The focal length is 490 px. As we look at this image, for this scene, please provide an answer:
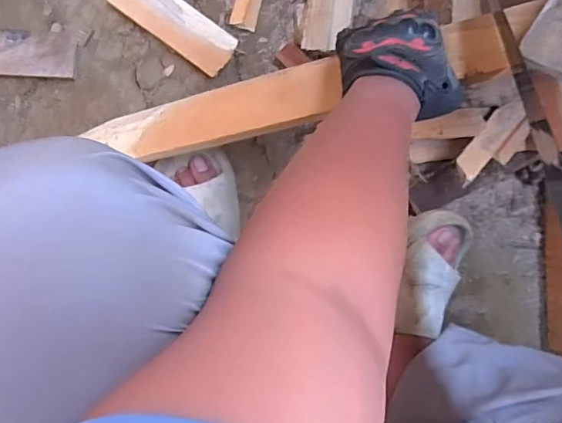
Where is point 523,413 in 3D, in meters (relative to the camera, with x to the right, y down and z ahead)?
(0.237, 0.197, 0.533)

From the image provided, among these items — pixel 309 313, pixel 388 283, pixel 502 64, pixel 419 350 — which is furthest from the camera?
pixel 419 350

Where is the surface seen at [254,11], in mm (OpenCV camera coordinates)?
(-37, -268, 642)

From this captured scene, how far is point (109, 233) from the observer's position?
0.187 metres

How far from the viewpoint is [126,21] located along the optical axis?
0.636 metres

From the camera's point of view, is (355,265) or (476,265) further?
(476,265)

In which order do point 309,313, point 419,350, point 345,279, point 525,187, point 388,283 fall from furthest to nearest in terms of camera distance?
point 525,187
point 419,350
point 388,283
point 345,279
point 309,313

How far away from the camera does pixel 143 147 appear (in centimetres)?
57.1

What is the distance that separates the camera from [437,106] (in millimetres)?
442

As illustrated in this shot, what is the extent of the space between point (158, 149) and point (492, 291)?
19.88 inches

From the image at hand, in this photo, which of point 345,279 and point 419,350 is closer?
point 345,279

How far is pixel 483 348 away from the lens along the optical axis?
62.3 centimetres

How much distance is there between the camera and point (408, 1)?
67.6cm

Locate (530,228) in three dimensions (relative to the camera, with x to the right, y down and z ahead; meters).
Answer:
(0.347, 0.021, 0.735)

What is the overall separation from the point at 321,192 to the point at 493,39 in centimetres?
32.1

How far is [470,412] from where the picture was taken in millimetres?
554

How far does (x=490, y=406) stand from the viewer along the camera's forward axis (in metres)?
0.550

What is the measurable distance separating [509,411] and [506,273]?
0.248 meters

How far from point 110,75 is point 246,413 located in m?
0.581

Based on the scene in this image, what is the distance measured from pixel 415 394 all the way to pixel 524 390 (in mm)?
110

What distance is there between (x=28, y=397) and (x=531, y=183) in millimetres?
704

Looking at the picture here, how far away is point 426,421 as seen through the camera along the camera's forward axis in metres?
0.583
